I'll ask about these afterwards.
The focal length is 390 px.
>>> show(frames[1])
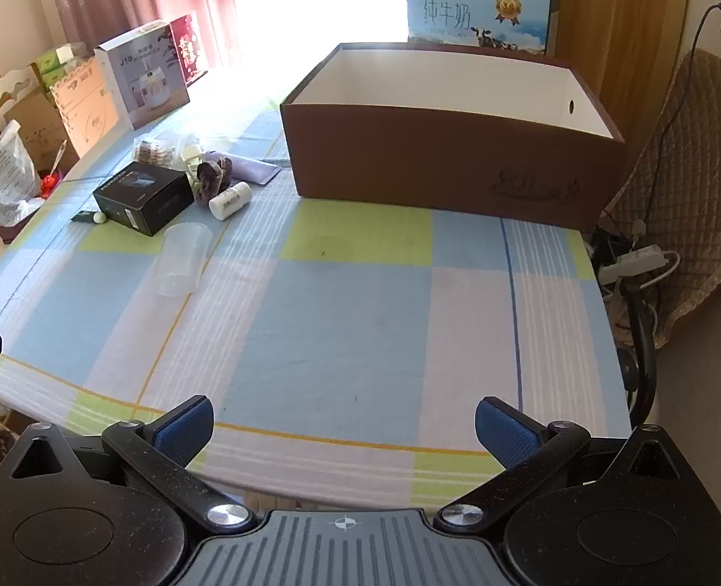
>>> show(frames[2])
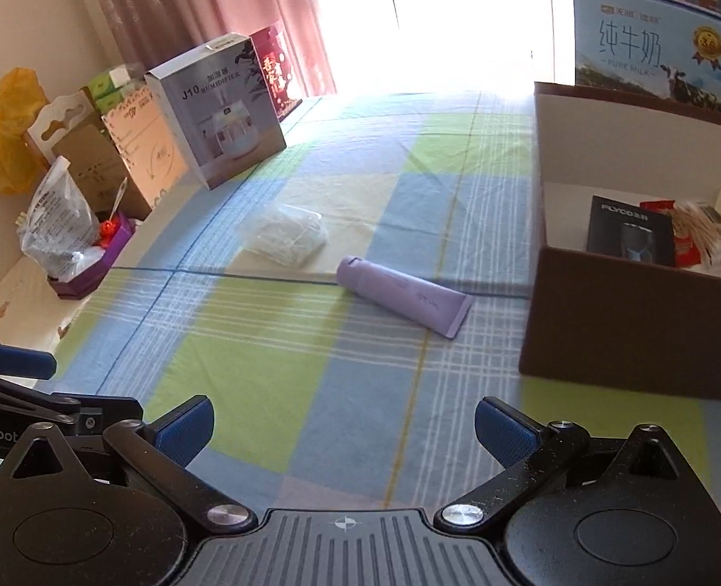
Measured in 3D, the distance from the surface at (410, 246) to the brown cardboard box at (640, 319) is 9.0 in.
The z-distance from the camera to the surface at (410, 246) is 14.7 in.
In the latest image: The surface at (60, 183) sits 35.2 in from the camera.
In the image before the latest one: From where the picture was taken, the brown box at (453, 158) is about 14.6 in away.
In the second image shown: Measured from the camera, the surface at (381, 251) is 14.8 in away.
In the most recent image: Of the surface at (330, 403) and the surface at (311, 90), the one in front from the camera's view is the surface at (330, 403).
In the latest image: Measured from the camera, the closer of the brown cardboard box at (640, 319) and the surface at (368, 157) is the brown cardboard box at (640, 319).
